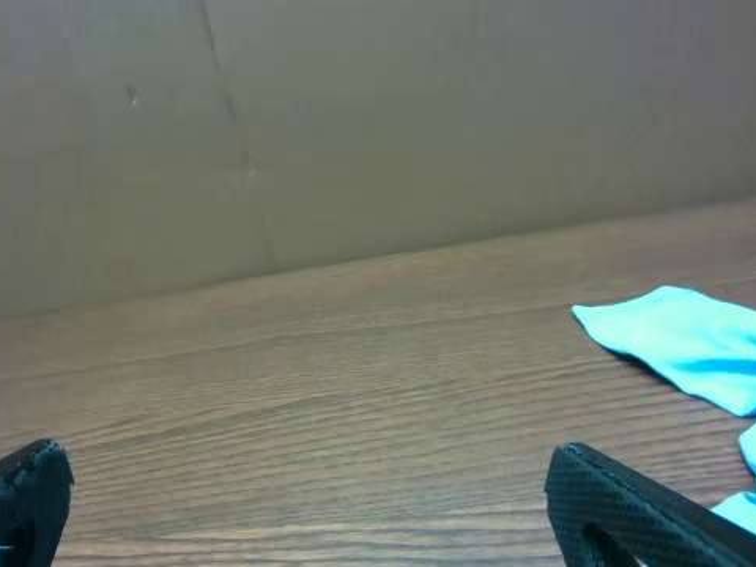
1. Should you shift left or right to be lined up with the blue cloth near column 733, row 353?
Right, judging by the image.
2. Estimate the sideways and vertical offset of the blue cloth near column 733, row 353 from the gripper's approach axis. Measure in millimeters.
Move the gripper 283 mm right and 113 mm down.
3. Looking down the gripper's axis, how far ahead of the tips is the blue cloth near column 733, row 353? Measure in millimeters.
Roughly 217 mm.
